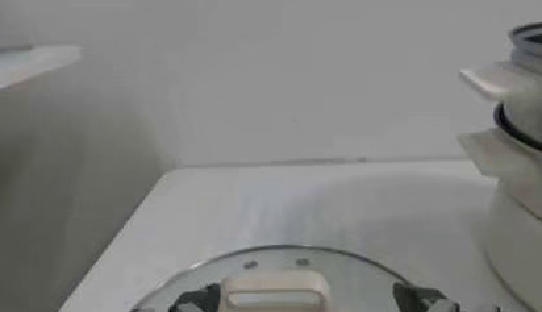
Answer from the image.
Distance (the cream handle at (275, 296), the surface at (123, 4)): 500 mm
foreground pick, the cream handle at (275, 296) vs the surface at (123, 4): the cream handle at (275, 296)
depth to the surface at (19, 49): 558 mm
the surface at (167, 61) range from camera: 660 mm
the surface at (246, 144) z-depth: 698 mm
estimated depth of the surface at (279, 69): 651 mm
the surface at (355, 170) depth: 660 mm
